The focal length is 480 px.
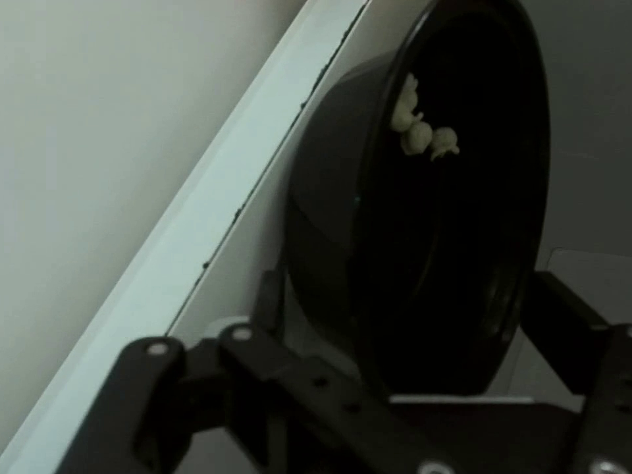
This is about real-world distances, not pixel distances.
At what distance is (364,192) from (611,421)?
0.278ft

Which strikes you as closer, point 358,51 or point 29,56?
point 29,56

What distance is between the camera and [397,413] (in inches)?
3.41

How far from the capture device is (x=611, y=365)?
0.097 m

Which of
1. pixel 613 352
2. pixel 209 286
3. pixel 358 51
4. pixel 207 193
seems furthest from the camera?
pixel 358 51

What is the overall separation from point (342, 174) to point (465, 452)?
91mm

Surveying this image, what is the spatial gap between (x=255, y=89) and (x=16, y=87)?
0.089 meters

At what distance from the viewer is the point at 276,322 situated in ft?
0.419

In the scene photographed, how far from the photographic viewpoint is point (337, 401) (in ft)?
0.283

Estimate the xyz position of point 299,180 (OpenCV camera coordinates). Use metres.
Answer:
(-0.006, -0.020, 0.176)

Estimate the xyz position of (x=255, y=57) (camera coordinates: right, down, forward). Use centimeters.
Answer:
(-3.0, -8.9, 24.0)

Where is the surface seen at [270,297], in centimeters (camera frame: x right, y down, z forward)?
(-1.3, 1.7, 13.6)

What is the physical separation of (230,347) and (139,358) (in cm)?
2.0

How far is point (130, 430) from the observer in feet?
0.276

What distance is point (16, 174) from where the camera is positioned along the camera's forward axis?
0.547ft

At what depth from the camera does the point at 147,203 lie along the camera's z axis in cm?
20.6

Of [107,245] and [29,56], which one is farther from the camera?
[107,245]

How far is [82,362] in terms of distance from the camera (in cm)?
15.8

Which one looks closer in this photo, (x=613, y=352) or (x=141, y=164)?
(x=613, y=352)

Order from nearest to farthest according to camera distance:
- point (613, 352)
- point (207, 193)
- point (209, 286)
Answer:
1. point (613, 352)
2. point (209, 286)
3. point (207, 193)

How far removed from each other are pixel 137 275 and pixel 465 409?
0.404 feet

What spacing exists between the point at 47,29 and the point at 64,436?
0.444 feet

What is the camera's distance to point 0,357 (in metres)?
0.171
